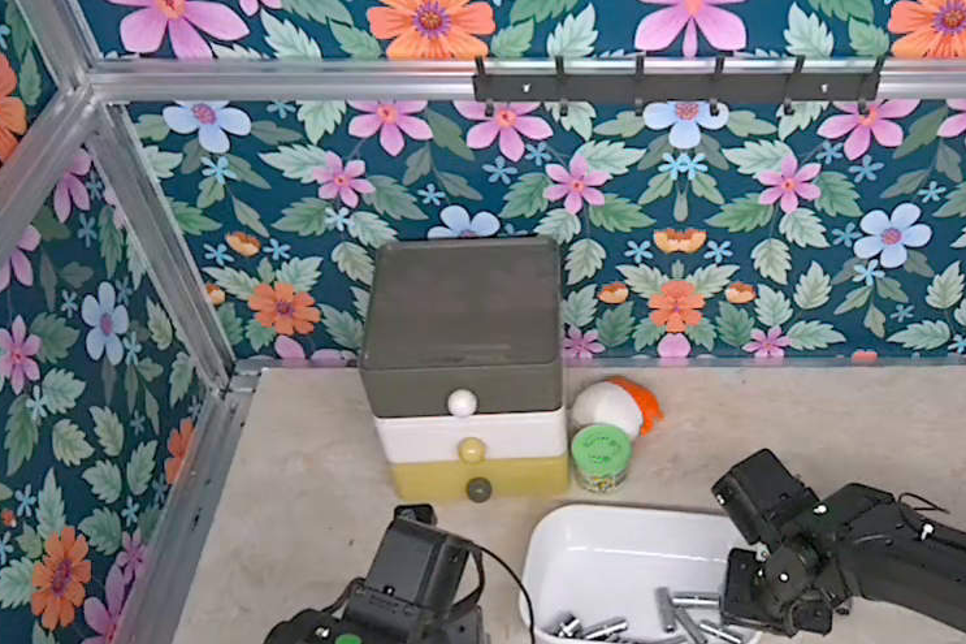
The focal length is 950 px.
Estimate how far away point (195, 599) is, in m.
1.009
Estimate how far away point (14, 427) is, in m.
0.882
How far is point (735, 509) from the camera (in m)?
0.802
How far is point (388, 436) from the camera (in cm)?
100.7
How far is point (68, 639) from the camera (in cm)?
96.7
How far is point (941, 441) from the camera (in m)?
1.147
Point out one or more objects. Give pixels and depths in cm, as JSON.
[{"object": "grey white yellow drawer box", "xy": [463, 361], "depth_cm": 94.2}, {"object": "white orange ball toy", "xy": [619, 402], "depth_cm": 112.1}]
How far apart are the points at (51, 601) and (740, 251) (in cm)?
83.0
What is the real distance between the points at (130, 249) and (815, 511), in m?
0.837
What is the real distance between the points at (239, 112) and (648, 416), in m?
0.548
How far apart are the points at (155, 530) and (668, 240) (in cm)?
69.7
